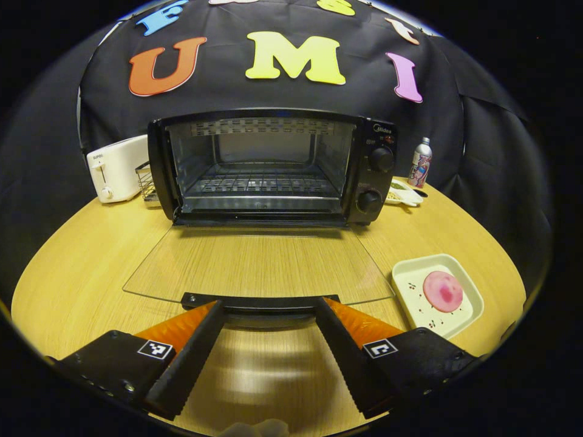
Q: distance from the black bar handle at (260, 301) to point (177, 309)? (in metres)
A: Best guess: 0.098 m.
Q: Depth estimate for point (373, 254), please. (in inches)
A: About 10.2 in.
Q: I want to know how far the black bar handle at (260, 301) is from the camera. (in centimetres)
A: It's roughly 15.0 cm from the lens.
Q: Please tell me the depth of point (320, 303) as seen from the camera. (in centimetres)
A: Somewhere near 13.9 cm.
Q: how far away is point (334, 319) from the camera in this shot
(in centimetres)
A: Point (334, 319) sits about 10.9 cm away.
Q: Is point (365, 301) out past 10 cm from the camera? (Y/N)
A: Y
